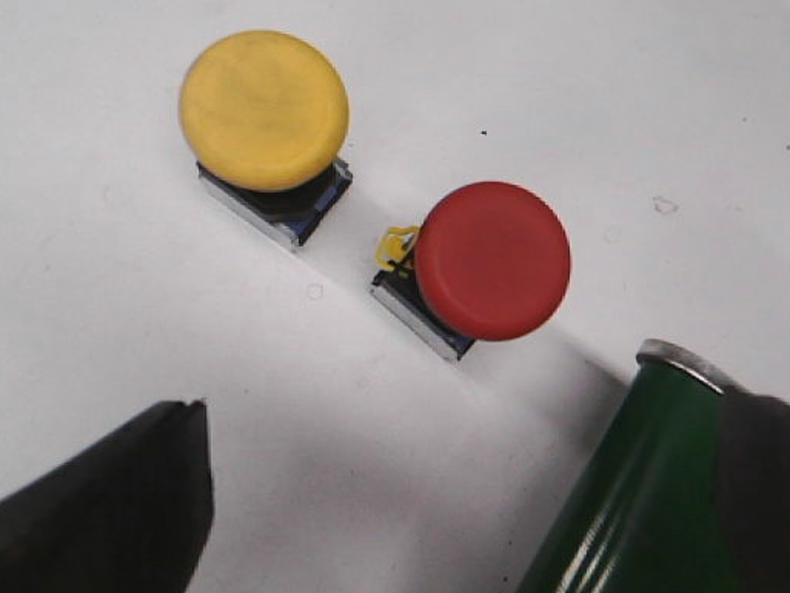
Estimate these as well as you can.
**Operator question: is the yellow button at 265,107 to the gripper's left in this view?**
yes

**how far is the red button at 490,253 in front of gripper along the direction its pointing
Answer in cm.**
around 7.4 centimeters

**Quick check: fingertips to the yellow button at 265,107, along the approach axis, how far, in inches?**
around 3.2 inches

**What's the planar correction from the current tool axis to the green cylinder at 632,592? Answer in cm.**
4.0 centimeters right, then 6.0 centimeters down

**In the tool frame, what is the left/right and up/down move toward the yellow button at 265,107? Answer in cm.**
4.4 centimeters left, then 4.7 centimeters up

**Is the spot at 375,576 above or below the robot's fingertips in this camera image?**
below

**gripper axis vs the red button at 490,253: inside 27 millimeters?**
yes

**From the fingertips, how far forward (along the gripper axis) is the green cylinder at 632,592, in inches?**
around 1.7 inches

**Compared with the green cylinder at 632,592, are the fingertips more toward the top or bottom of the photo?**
top

